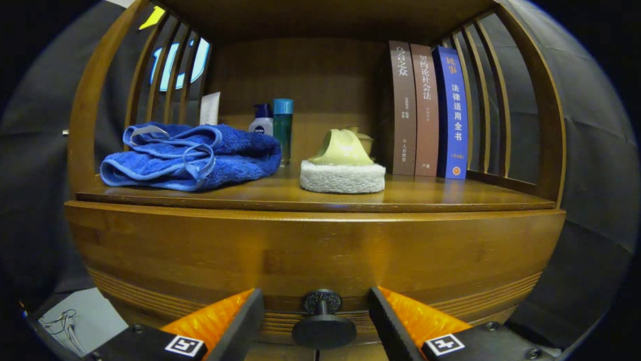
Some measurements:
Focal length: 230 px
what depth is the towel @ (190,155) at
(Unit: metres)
Close to 0.177 m.

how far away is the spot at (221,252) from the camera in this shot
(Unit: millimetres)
127 mm or so.

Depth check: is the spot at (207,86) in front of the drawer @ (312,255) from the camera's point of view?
nope

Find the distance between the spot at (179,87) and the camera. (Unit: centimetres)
34.3 cm or so.

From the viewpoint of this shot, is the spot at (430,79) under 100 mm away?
nope

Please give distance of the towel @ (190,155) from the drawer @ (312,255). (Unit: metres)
Roughly 0.145 m in a straight line.

